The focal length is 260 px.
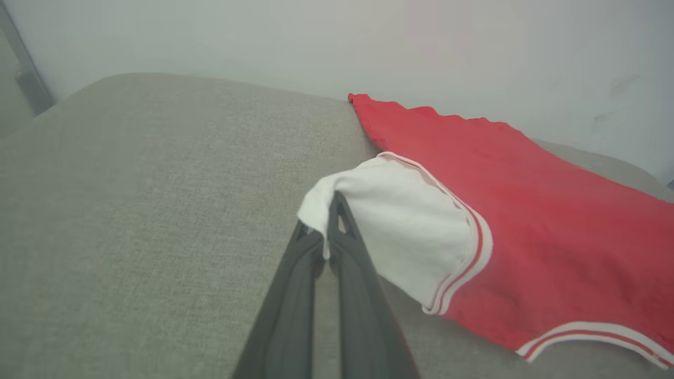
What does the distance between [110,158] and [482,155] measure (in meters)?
0.45

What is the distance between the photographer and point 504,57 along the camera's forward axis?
57.4 cm

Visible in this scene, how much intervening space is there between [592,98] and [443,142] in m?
0.60

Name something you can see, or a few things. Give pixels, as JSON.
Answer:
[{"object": "dark slanted strip", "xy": [29, 79]}]

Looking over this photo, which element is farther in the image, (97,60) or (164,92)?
(97,60)

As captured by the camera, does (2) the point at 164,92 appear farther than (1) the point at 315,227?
Yes

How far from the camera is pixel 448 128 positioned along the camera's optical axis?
1.375 ft

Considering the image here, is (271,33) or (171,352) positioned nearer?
(171,352)

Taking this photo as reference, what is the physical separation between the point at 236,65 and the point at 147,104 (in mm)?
305

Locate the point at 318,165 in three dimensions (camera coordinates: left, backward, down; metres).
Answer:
(0.020, -0.293, -0.018)

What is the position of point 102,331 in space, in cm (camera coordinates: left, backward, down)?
(15.0, -15.5, 9.7)

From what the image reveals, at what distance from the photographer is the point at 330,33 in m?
0.54

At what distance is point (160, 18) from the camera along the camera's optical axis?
524 millimetres

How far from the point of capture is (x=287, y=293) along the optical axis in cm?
6.2

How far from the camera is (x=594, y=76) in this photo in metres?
0.59

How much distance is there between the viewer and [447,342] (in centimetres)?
18.8

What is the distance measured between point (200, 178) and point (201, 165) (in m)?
0.02

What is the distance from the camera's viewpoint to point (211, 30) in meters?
0.54
